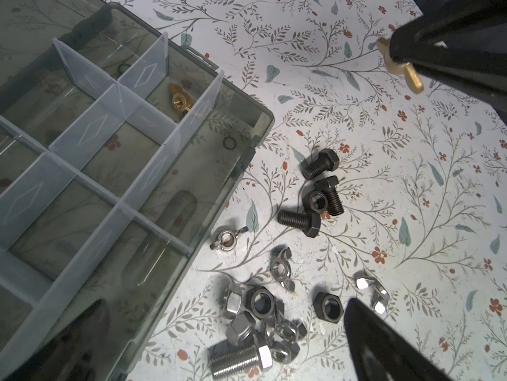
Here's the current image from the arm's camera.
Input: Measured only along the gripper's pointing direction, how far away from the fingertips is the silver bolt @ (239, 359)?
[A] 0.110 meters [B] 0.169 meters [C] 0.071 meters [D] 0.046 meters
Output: D
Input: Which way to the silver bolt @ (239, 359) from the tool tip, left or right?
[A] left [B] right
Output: B
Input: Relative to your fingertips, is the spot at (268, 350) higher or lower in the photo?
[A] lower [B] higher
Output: A
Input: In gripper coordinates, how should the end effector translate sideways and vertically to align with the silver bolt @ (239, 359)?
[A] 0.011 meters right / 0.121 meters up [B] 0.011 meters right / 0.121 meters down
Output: B
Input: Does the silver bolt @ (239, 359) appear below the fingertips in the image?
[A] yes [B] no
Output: A
